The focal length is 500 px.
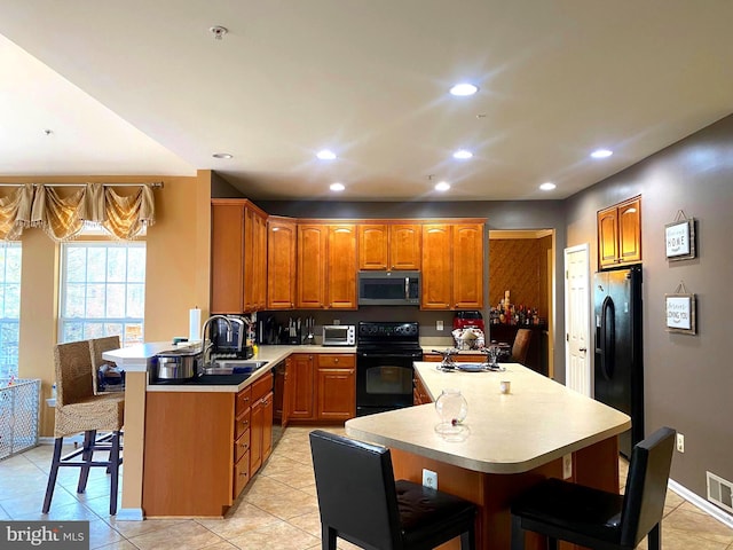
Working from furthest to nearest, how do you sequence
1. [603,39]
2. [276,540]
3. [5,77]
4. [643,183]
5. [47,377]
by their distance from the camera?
[47,377], [643,183], [5,77], [276,540], [603,39]

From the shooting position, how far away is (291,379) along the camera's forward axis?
5488 mm

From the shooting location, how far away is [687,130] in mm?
3502

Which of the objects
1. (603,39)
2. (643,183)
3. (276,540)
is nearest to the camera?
(603,39)

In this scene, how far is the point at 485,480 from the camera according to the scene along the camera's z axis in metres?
1.94

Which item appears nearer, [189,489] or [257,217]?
[189,489]

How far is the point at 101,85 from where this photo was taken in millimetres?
2783

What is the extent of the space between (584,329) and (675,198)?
2.00 m

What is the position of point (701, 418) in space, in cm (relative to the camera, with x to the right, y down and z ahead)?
(234, 100, 346)

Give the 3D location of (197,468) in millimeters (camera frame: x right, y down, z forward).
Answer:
(-1108, 1266, 3248)

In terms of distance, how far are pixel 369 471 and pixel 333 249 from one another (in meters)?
4.41

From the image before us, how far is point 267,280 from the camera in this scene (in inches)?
221

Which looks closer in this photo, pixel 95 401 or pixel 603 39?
pixel 603 39

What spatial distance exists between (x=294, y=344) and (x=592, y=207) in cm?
369

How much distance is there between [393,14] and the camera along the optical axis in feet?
6.77

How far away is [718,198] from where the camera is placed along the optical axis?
3.33m

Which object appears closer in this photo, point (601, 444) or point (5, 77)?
point (601, 444)

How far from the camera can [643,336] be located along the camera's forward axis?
4191 millimetres

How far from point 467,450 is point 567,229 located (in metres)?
4.78

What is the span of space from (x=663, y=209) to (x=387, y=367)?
307 cm

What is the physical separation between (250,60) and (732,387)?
3.51 meters

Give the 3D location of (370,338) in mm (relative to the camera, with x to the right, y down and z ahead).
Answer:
(49, 771, 6008)

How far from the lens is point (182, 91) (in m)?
2.88
